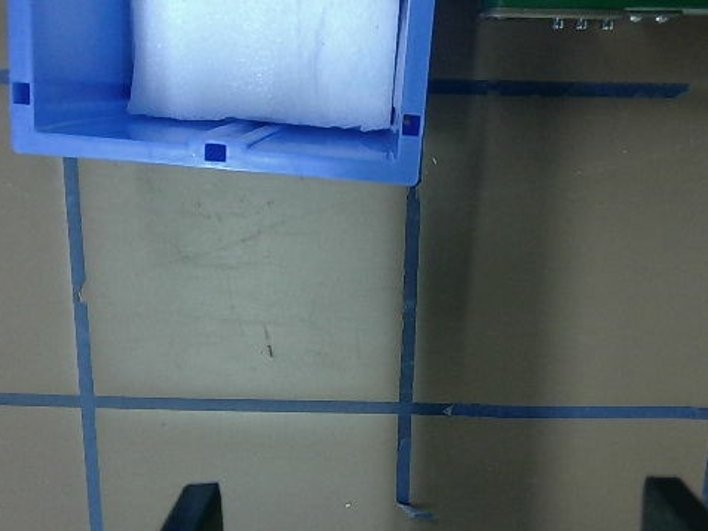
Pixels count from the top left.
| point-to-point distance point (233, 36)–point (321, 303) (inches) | 7.7 |
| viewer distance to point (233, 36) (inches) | 16.8 |
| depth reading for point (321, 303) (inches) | 19.9 |
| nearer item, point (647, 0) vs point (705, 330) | point (647, 0) |
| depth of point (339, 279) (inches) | 19.7 |
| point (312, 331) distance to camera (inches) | 20.1 |
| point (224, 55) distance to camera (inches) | 16.9 |
